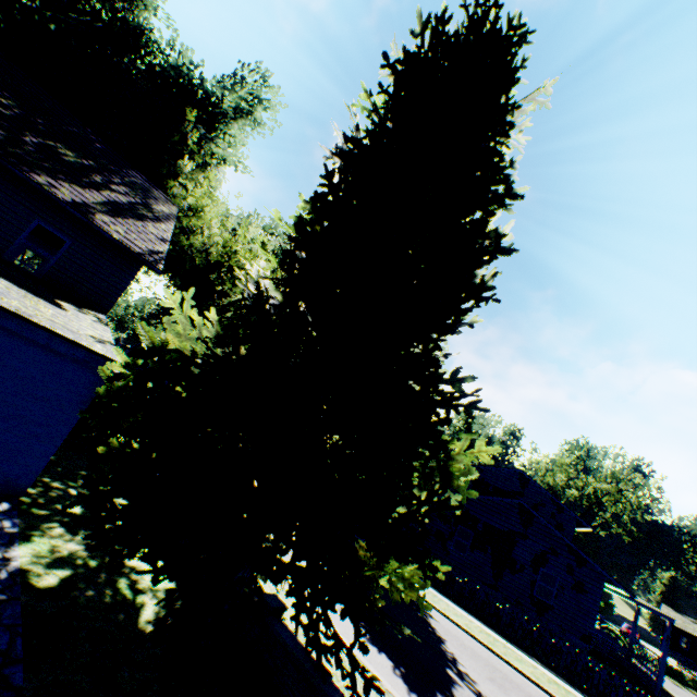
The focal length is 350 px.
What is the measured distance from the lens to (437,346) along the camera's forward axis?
588 cm

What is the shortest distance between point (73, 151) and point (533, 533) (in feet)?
100.0

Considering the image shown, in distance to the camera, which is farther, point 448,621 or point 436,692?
point 448,621

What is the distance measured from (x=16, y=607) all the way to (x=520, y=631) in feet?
62.8

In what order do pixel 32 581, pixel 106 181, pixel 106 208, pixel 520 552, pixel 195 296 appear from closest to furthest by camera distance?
1. pixel 32 581
2. pixel 106 208
3. pixel 106 181
4. pixel 520 552
5. pixel 195 296

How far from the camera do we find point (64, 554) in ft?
21.5

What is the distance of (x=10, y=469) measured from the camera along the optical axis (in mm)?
7492

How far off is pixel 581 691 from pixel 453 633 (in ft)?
19.4

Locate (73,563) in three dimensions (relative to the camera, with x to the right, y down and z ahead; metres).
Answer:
(-5.08, 3.98, 6.44)

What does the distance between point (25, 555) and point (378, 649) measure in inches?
325

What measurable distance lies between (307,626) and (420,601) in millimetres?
1871

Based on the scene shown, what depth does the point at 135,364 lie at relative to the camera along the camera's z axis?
4.99 metres

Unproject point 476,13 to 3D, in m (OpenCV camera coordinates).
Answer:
(2.97, -7.77, 8.09)

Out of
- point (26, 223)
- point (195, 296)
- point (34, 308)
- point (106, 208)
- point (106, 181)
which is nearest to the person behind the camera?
point (34, 308)

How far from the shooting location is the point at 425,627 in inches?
487

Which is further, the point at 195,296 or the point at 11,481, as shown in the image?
the point at 195,296

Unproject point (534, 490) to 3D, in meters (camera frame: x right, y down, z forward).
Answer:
(16.66, 12.75, 31.27)

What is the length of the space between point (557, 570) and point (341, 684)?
20.0 metres

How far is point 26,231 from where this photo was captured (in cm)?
1080

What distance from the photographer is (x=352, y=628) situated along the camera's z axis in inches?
374

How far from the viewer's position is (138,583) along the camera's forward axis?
269 inches

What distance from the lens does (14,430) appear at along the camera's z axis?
7.46 meters

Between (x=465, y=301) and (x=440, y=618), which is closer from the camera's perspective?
(x=465, y=301)
